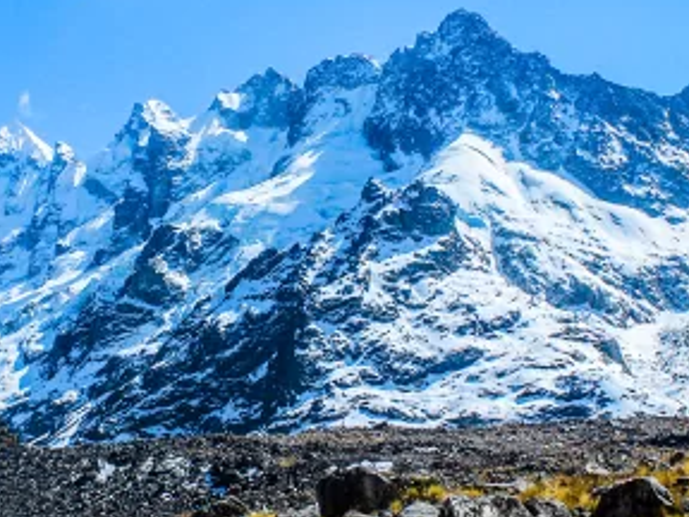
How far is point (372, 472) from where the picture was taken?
22909mm

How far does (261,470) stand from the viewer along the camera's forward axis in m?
37.6

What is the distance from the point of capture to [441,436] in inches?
2009

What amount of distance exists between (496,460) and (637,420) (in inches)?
1396

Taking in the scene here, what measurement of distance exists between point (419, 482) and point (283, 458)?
14.4 meters

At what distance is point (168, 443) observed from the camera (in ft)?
152

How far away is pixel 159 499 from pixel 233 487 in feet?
9.27

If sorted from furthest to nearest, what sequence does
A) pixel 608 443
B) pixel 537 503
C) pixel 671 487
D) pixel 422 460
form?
pixel 608 443
pixel 422 460
pixel 671 487
pixel 537 503

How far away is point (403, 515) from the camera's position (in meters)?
19.0

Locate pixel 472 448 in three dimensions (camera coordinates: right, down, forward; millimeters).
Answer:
(5536, 8550, 43983)

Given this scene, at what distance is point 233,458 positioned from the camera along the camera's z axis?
3992 centimetres

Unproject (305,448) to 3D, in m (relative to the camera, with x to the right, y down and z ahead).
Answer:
(-1.90, 8.73, 43.54)

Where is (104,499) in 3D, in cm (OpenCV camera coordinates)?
(-918, 925, 3516)

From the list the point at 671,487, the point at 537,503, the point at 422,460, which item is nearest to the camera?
the point at 537,503

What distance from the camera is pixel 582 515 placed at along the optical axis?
18540 millimetres

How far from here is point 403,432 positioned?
184 feet

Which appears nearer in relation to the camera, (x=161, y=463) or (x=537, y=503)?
(x=537, y=503)

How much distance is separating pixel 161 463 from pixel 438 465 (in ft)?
38.1

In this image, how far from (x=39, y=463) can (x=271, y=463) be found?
1169 cm

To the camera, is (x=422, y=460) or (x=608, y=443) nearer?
(x=422, y=460)

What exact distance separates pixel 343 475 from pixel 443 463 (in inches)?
619

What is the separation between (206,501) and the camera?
34165mm

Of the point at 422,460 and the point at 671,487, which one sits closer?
the point at 671,487
